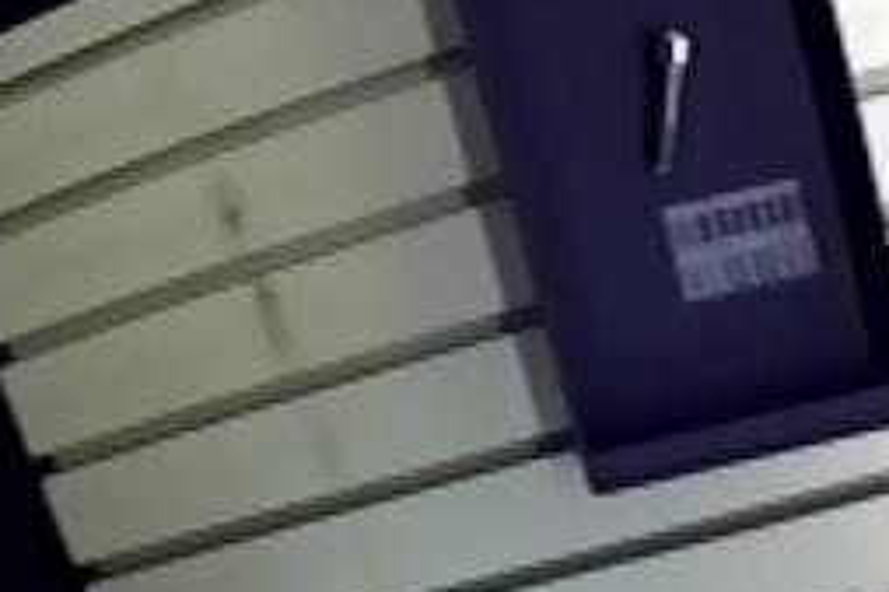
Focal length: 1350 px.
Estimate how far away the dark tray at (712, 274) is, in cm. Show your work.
Actual size ≈ 12.6 cm
Edge pixels: (515, 217), (857, 129)
Size in pixels = sqrt((857 - 515)^2 + (217 - 129)^2) = 353 px
Distance = focal length * actual size / size in pixels = 1350 * 12.6 / 353 = 48.2 cm
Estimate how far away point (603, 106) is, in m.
0.47
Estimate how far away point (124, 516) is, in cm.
53.8
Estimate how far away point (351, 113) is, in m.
0.48
